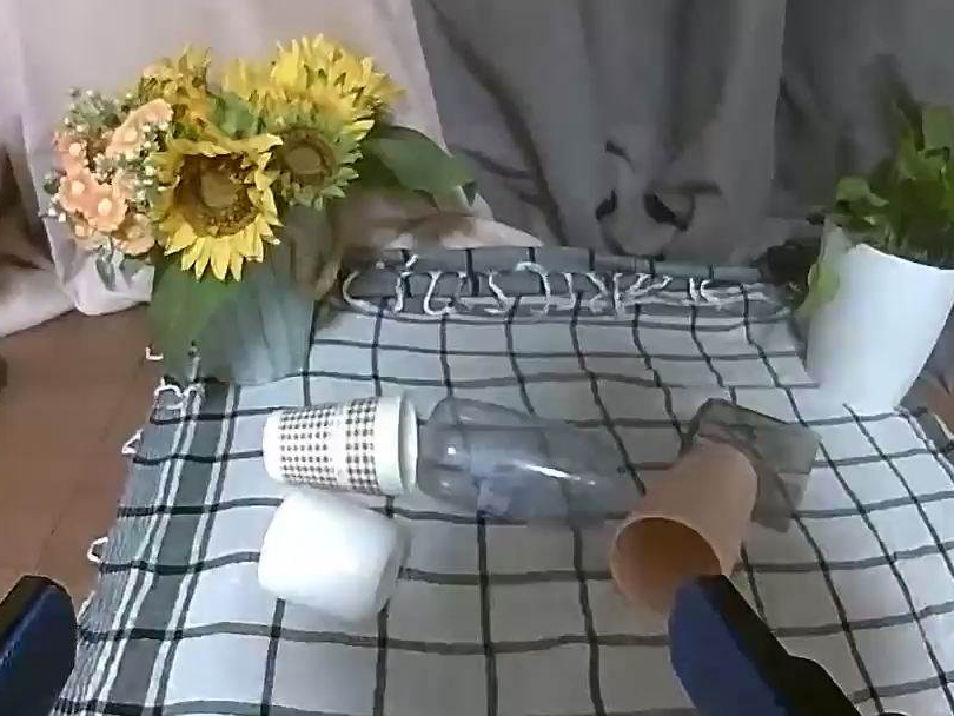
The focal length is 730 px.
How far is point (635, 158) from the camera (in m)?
0.619
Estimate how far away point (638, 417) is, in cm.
54.4
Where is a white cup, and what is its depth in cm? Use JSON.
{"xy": [331, 551], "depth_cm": 37.4}
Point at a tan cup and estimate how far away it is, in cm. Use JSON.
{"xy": [690, 519], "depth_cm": 35.9}
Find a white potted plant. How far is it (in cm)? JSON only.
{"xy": [900, 226], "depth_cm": 45.8}
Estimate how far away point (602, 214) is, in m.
0.659
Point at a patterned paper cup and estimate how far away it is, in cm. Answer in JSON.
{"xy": [364, 445], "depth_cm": 45.0}
